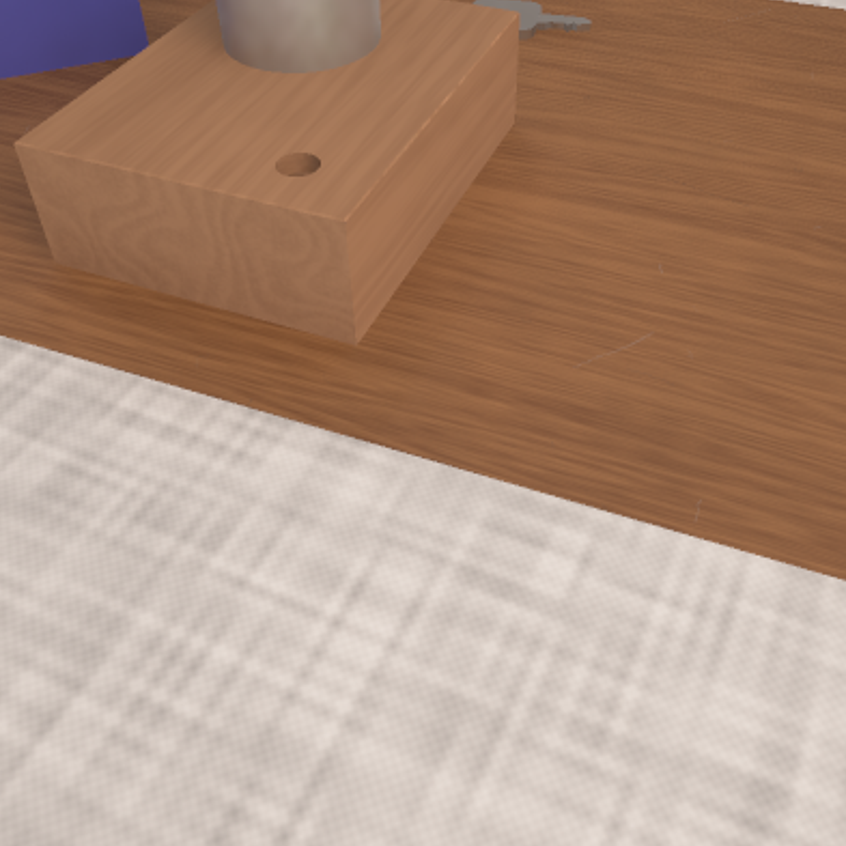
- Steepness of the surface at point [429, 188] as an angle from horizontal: 90 deg
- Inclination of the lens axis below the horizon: 46 deg
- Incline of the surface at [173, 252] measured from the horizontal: 90 deg
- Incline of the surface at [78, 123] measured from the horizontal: 0 deg
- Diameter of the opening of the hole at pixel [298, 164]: 1 cm
